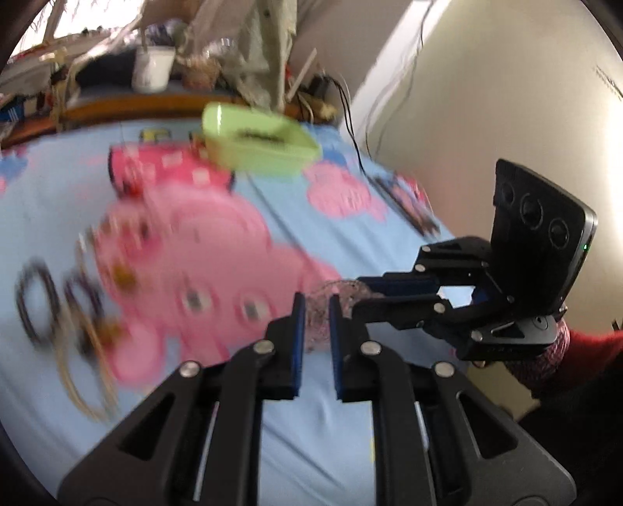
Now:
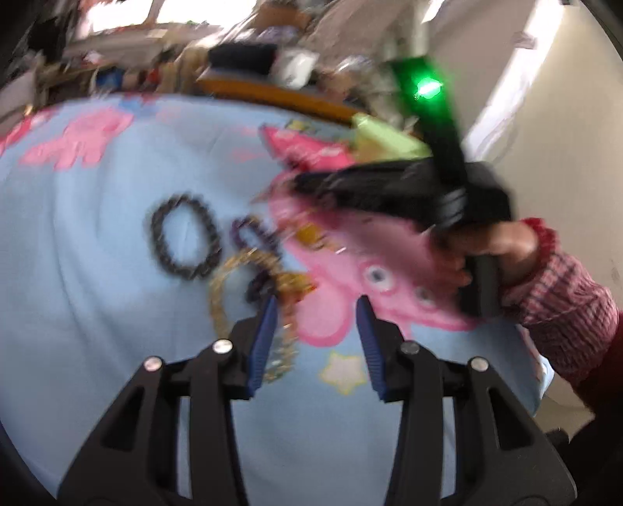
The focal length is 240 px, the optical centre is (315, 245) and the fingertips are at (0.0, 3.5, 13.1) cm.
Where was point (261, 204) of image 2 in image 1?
[88, 250]
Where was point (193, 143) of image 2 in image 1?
[47, 193]
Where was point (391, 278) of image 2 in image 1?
[209, 297]
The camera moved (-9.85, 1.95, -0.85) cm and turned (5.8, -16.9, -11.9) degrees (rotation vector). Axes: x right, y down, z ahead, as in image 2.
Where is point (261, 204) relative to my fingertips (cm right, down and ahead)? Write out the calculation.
In image 1: (88, 250)
Lens distortion: too large to triangulate
Depth ≈ 19.3 cm
Right of the camera ≈ -4.5 cm
Down from the camera ≈ -3.5 cm
Offset = (right, down, depth) − fingertips = (-4.5, -3.5, 19.3) − (0.0, 3.5, 13.1) = (-4.5, -7.0, 6.2) cm
Between the fingers? no
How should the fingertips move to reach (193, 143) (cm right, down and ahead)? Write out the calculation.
In image 1: (47, 193)
Lens distortion: too large to triangulate
Depth ≈ 22.2 cm
Right of the camera ≈ -13.4 cm
Down from the camera ≈ -11.3 cm
Offset = (right, down, depth) − fingertips = (-13.4, -11.3, 22.2) − (0.0, 3.5, 13.1) = (-13.4, -14.8, 9.1) cm
Between the fingers? no
